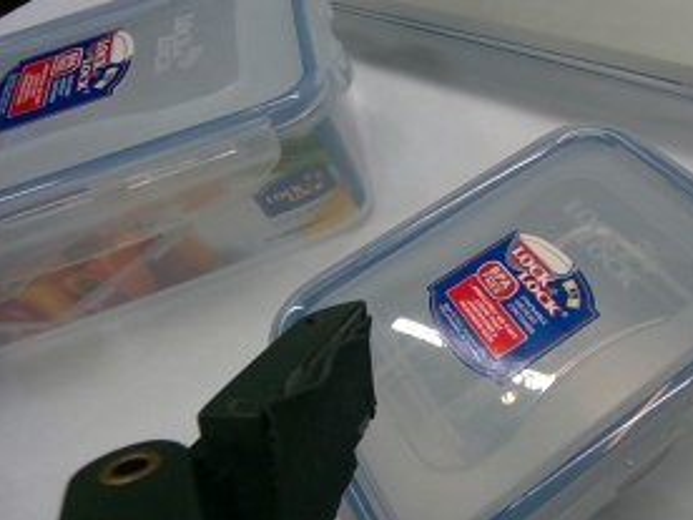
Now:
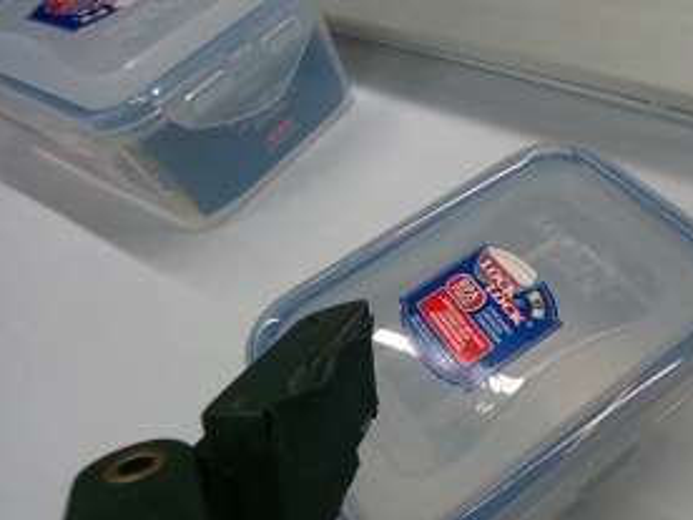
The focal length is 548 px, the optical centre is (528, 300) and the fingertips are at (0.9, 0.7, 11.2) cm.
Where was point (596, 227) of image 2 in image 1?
[633, 212]
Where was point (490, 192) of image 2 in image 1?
[520, 176]
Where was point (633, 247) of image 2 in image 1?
[674, 234]
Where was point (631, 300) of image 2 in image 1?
[672, 289]
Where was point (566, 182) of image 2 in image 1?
[600, 165]
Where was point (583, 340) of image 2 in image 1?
[621, 332]
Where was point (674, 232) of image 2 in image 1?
out of view
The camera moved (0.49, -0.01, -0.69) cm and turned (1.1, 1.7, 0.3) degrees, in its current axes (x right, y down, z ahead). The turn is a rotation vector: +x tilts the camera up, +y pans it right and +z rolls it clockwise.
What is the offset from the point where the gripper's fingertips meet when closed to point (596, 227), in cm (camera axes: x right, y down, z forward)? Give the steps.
Same point in image 1: (633, 212)
Lens distortion: small
Corrected for the turn = (633, 212) rotated by (-1.1, -1.7, -0.3) degrees = (616, 223)
Parallax in x = 616 - 596 = 20 px
Pixels from centre = 616 - 528 = 88 px
Depth = (focal length · move right - pixels from centre · move ahead) / parallax = (548 · 0.49 - 88 · (-0.69)) / 20 = (268.52 - (-60.72)) / 20 = 329.24 / 20 = 16.5 cm
Right of the camera = (x - centre x) · depth / focal length = (596 - 528) · 16.5 / 548 = 2.0 cm
Down from the camera = (y - centre y) · depth / focal length = (227 - 300) · 16.5 / 548 = -2.2 cm
From the fingertips = (right, down, depth) - fingertips = (2.0, -2.2, 16.5) - (0.9, 0.7, 11.2) = (1.1, -2.9, 5.3) cm
Between the fingers? no
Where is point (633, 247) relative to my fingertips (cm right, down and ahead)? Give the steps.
Same point in image 1: (674, 234)
Lens distortion: small
Corrected for the turn = (674, 234) rotated by (-1.1, -1.7, -0.3) degrees = (656, 244)
Parallax in x = 656 - 633 = 23 px
Pixels from centre = 656 - 528 = 128 px
Depth = (focal length · move right - pixels from centre · move ahead) / parallax = (548 · 0.49 - 128 · (-0.69)) / 23 = (268.52 - (-88.32)) / 23 = 356.84 / 23 = 15.5 cm
Right of the camera = (x - centre x) · depth / focal length = (633 - 528) · 15.5 / 548 = 3.0 cm
Down from the camera = (y - centre y) · depth / focal length = (247 - 300) · 15.5 / 548 = -1.5 cm
From the fingertips = (right, down, depth) - fingertips = (3.0, -1.5, 15.5) - (0.9, 0.7, 11.2) = (2.1, -2.2, 4.3) cm
Between the fingers? no
